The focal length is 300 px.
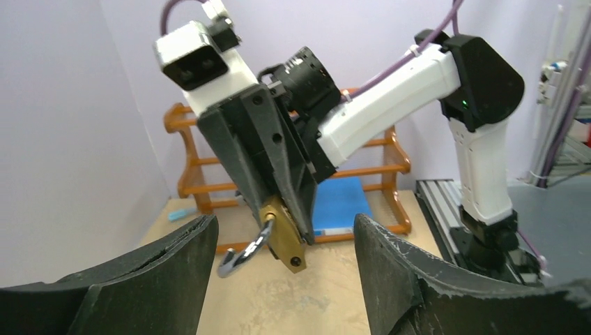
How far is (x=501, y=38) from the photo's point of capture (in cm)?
67.9

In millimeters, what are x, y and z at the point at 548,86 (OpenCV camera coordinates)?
(583, -197, 693)

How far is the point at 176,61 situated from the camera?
20.7cm

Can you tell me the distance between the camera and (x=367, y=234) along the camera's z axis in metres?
0.120

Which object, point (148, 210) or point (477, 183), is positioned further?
point (148, 210)

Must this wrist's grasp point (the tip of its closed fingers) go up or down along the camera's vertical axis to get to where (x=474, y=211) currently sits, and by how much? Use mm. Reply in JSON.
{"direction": "down", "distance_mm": 42}

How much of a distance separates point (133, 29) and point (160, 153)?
1.052ft

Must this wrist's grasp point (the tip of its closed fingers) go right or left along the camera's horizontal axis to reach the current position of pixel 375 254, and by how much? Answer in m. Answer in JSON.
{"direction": "right", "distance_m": 0.035}

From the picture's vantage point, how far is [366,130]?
1.166ft

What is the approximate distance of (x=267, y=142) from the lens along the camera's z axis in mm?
226

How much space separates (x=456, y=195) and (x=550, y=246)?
0.715ft

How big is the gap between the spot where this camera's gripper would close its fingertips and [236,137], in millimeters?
108

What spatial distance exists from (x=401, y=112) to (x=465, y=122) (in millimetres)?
103

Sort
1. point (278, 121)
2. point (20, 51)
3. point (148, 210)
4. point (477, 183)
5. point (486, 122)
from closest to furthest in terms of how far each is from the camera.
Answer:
point (278, 121)
point (486, 122)
point (477, 183)
point (20, 51)
point (148, 210)

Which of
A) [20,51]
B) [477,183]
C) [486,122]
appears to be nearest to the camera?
[486,122]

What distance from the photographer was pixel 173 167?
87.0cm

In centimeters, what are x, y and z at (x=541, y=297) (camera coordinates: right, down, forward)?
(3.2, 1.7, 3.9)

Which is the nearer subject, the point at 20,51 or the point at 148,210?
the point at 20,51

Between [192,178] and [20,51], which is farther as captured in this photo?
[192,178]

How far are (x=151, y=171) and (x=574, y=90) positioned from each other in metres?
1.052

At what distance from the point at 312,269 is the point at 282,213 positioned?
18.17 inches

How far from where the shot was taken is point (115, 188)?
68.1 cm

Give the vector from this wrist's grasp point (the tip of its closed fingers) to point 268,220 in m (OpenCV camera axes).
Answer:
(-0.011, 0.005, 0.034)

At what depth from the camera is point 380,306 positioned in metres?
0.102

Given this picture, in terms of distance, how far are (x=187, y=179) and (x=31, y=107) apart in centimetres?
28.8

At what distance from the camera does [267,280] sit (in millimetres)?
608

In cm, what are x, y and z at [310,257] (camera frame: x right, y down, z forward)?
(2.3, 18.8, 64.9)
